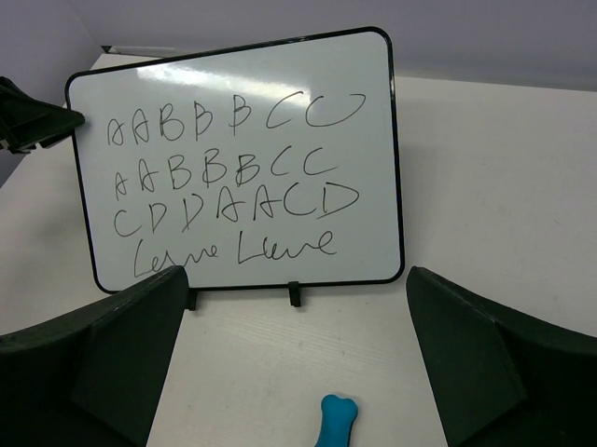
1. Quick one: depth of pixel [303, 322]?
About 462 mm
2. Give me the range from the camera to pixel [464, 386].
About 97 mm
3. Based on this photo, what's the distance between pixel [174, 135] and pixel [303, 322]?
About 282 mm
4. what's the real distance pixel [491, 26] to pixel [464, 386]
About 630 mm
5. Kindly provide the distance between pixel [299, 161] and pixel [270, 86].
About 96 mm
